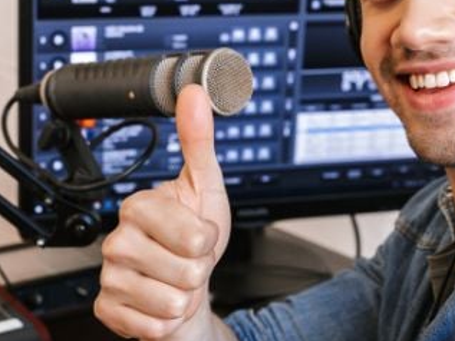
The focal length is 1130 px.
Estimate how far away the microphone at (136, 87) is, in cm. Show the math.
Edge pixels: (18, 91), (253, 84)
Actual size across the view ~ 17.6 cm
Apparent size = sqrt((253 - 18)**2 + (91 - 84)**2) = 235 px
Distance = focal length * actual size / apparent size = 1130 * 17.6 / 235 = 84.6 cm
